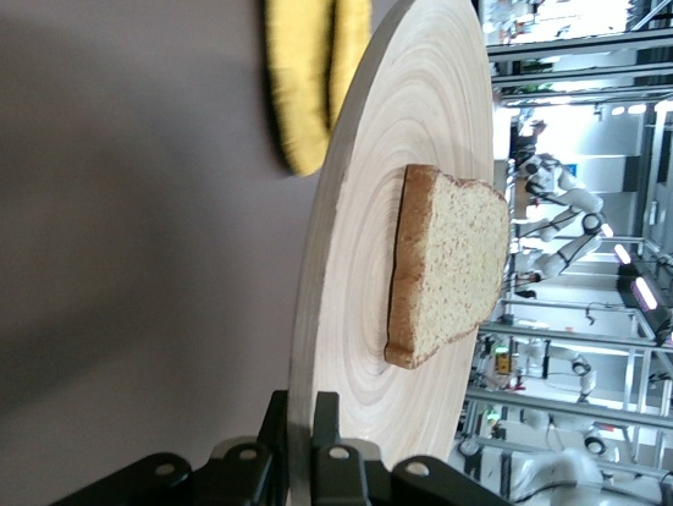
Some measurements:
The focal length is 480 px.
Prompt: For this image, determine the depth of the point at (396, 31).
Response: 170 mm

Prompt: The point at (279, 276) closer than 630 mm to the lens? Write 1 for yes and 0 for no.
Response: 1

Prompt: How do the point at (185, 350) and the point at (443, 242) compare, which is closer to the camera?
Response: the point at (443, 242)

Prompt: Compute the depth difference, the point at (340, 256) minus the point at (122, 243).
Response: -75 mm

